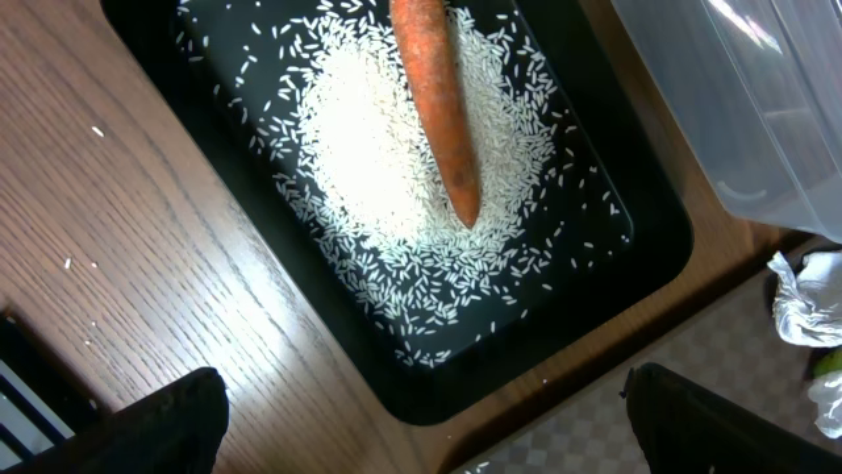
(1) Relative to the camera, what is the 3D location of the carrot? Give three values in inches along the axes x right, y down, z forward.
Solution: (-0.1, -4.1, 8.0)
